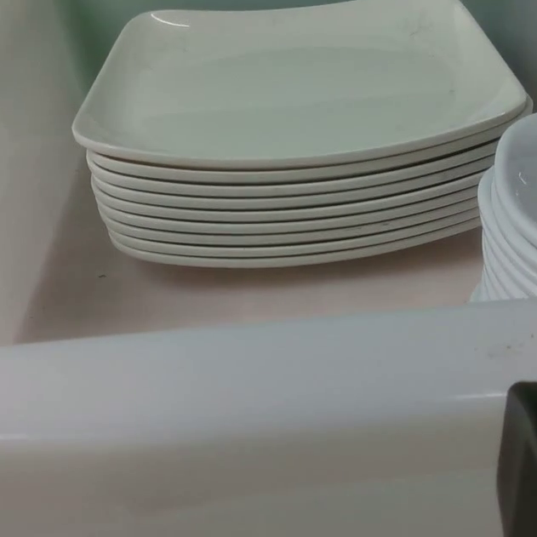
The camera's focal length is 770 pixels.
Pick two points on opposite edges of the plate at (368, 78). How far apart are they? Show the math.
Actual size ~ 22.8 cm
Edges: (85, 101), (507, 66)
Size in pixels = sqrt((507 - 85)**2 + (101 - 66)**2) = 423 px
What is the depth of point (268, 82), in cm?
47.9
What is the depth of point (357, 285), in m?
0.398
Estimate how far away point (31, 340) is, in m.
0.378
